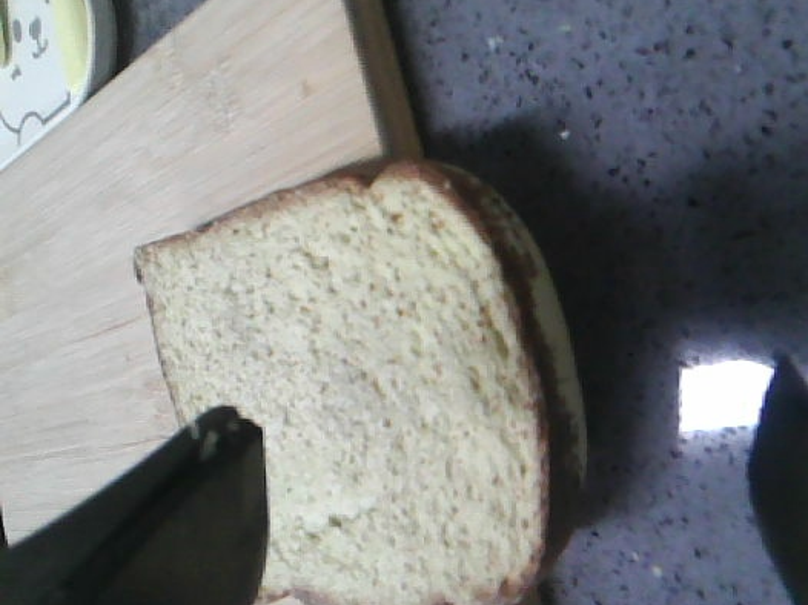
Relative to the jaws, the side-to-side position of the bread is 3.1 centimeters to the left.
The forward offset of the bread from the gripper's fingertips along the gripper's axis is 6.6 centimeters.
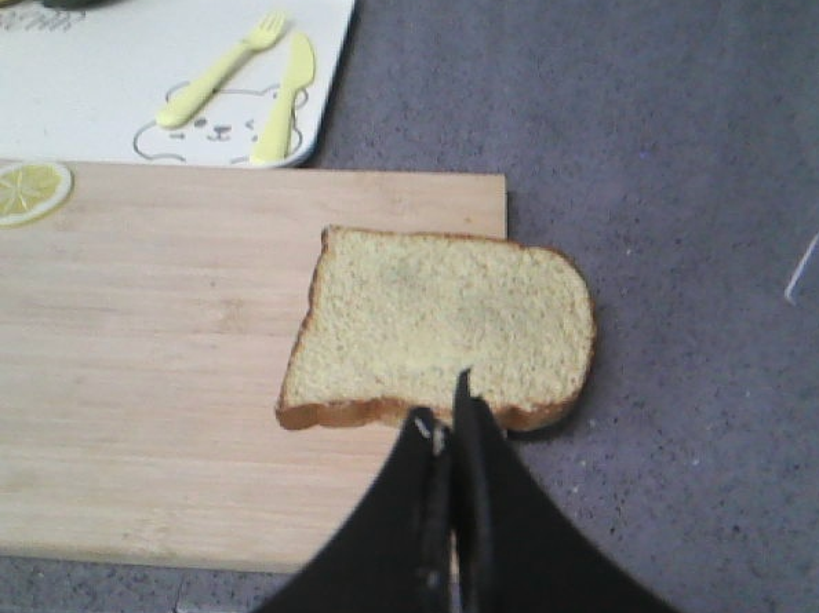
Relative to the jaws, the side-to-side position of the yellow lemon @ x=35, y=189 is 24.8 centimeters to the left.
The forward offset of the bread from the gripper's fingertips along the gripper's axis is 21.0 centimeters.
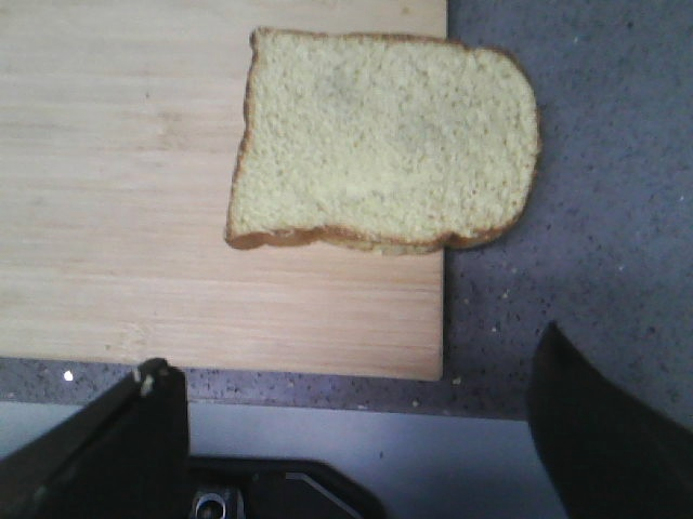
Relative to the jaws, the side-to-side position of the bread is 1.7 centimeters to the right.
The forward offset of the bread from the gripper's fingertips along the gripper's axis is 15.4 centimeters.
